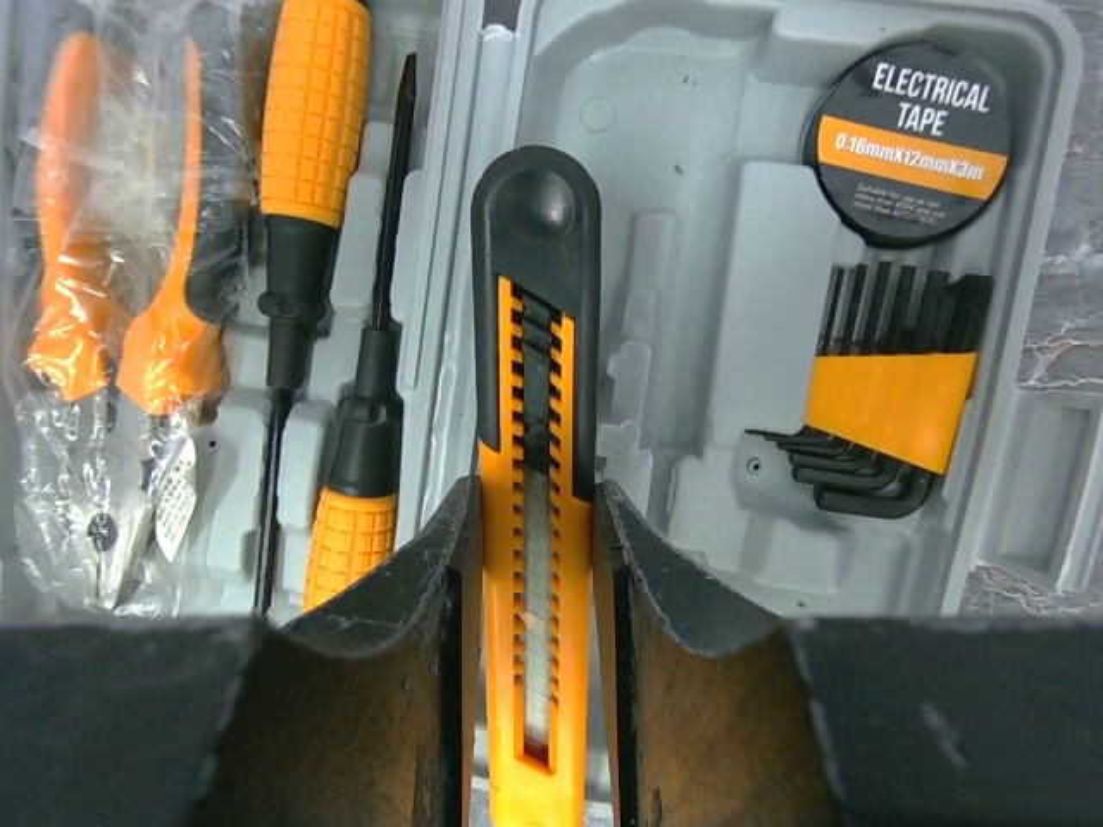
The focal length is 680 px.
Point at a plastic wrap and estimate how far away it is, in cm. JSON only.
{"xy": [128, 257], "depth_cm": 16.4}
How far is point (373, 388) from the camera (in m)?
0.166
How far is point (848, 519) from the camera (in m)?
0.168
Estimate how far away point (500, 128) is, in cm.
15.6
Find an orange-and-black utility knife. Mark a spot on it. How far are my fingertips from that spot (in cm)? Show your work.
Where the fingertips would meet: at (538, 495), depth ≈ 14.9 cm
Orange-and-black utility knife: at (538, 202), depth ≈ 12.5 cm
Ahead = object depth - fingertip depth = 12.5 - 14.9 = -2.4 cm
Right of the fingertips ≈ 0.0 cm
Down from the fingertips ≈ -5.7 cm
Straight-line distance = √(ahead² + right² + down²) = √((-2.4)² + 0.0² + (-5.7)²) = 6.2 cm
